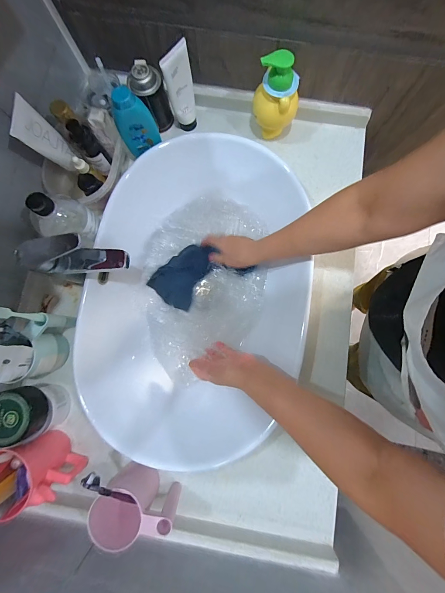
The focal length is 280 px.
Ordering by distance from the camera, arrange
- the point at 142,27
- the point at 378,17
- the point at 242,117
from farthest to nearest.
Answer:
1. the point at 242,117
2. the point at 142,27
3. the point at 378,17

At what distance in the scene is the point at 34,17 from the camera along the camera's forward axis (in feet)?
1.388

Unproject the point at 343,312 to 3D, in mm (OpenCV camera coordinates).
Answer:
(234, 28, 534)

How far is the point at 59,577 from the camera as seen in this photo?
1.238 feet

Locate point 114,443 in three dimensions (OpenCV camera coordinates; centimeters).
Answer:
(-16.8, 22.6, 46.2)

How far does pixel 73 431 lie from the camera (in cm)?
53.1

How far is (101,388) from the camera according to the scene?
495 mm

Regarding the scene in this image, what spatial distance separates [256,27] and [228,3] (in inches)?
2.09

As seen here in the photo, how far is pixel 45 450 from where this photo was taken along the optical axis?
1.575ft

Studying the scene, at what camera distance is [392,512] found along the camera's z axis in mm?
275

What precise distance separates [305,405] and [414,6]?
564 millimetres

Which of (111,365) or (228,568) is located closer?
(228,568)

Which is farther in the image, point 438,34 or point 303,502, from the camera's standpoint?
point 303,502

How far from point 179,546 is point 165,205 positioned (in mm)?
577

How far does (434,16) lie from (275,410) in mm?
591

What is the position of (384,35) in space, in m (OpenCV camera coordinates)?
(0.246, -0.397, 0.386)

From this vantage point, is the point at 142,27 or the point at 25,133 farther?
the point at 142,27

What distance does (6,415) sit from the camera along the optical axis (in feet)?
1.415

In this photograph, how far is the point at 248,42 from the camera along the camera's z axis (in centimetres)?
43.7

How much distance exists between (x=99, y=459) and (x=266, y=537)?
1.020 feet

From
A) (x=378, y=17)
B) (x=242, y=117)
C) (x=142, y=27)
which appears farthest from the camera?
(x=242, y=117)

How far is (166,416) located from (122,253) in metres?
0.287

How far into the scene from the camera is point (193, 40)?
0.452 m
